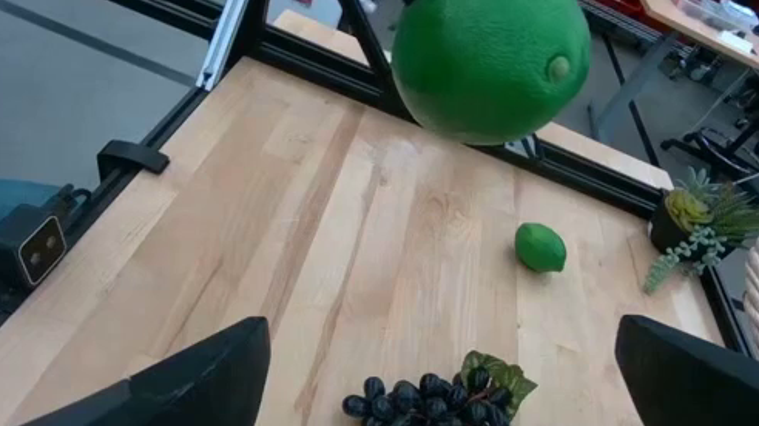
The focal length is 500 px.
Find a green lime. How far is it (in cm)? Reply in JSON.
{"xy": [492, 36], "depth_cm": 14.9}
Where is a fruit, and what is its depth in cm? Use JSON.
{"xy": [355, 406], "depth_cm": 38.1}
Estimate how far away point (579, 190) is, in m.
0.743
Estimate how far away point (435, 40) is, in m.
0.156
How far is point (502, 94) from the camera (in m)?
0.155
